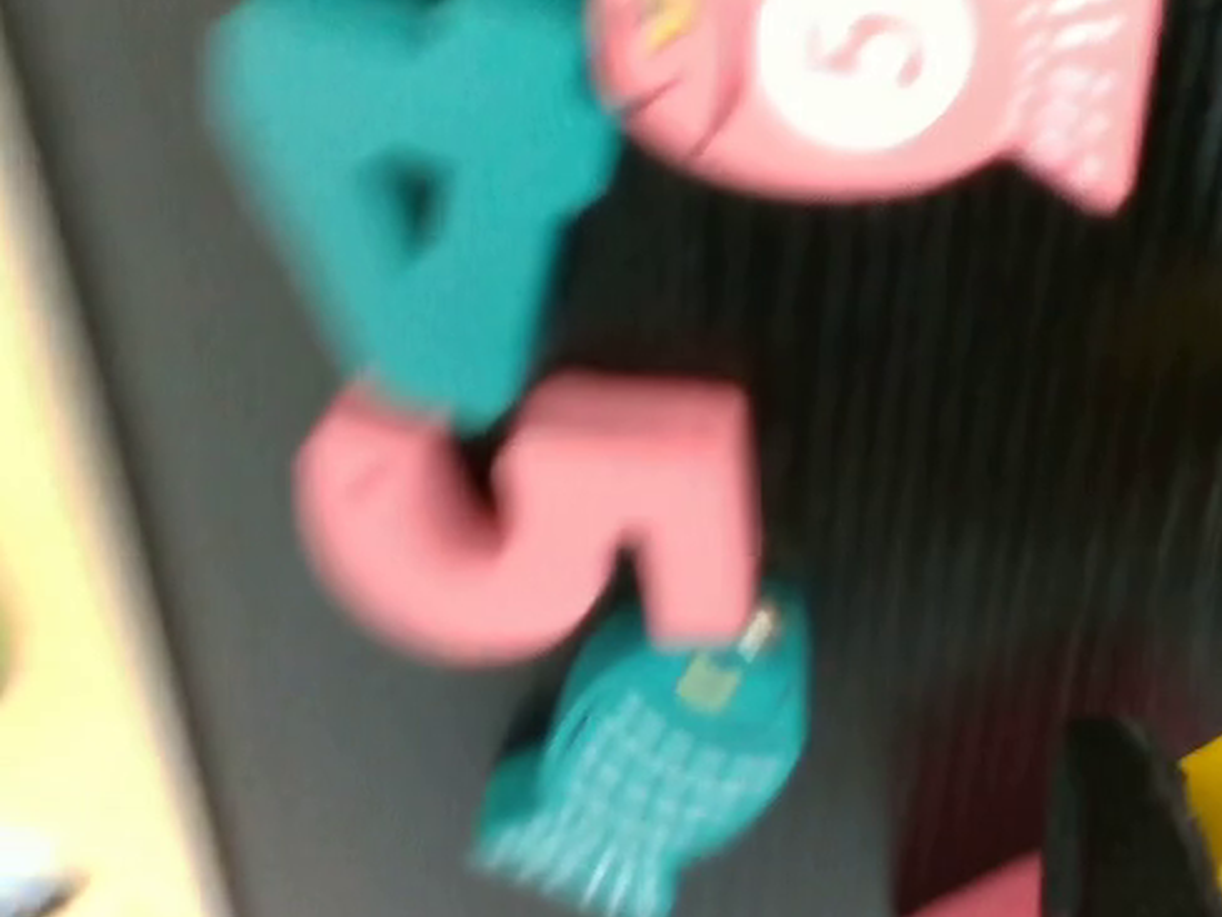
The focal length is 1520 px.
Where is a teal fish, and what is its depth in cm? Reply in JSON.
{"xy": [654, 765], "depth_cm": 14.9}
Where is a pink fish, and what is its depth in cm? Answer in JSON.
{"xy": [865, 46], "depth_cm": 11.0}
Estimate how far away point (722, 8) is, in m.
0.110
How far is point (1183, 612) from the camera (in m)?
0.148
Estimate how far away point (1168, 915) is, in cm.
8.3
